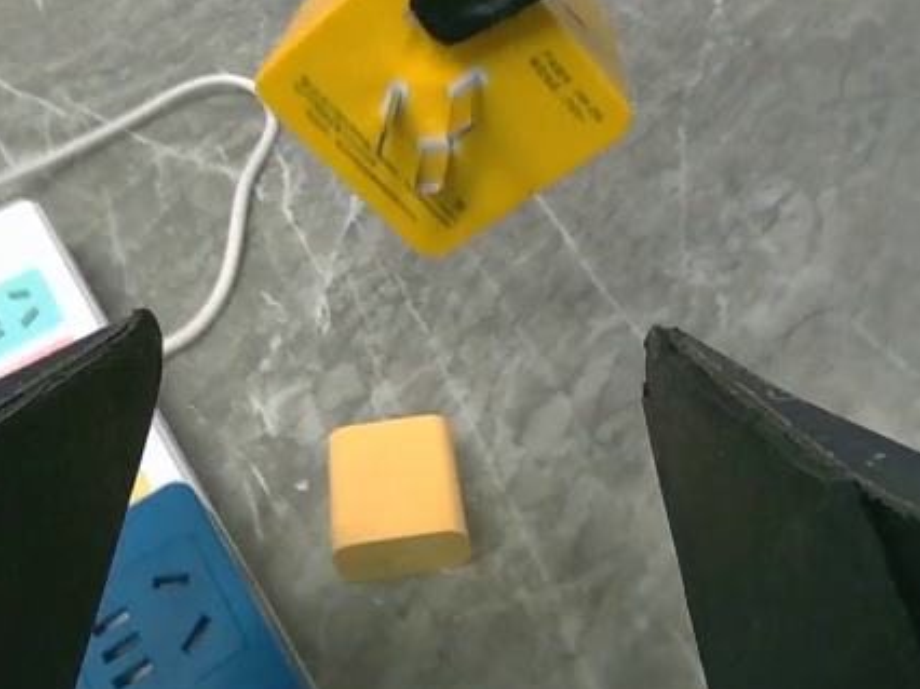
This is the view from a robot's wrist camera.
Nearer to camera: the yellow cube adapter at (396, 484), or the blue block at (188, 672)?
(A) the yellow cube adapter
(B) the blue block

(B) the blue block

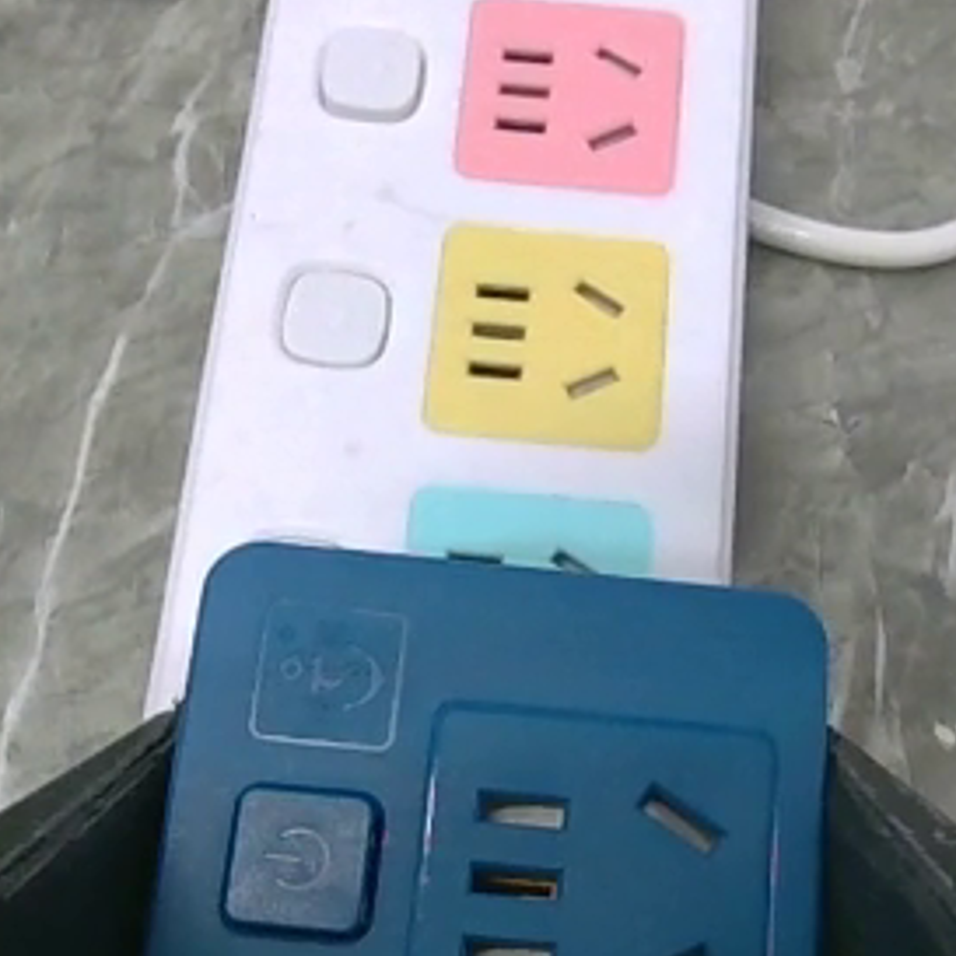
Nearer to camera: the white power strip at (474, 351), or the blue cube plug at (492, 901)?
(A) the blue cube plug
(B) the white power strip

(A) the blue cube plug

